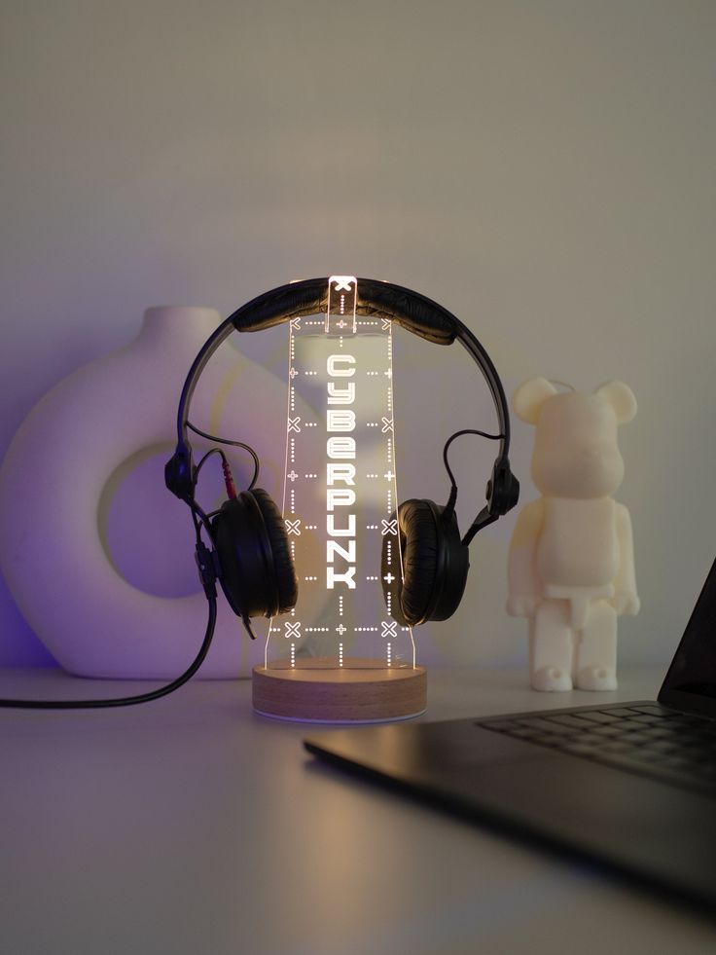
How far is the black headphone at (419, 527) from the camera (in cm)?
77.8
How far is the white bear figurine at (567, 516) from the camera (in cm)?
93.6
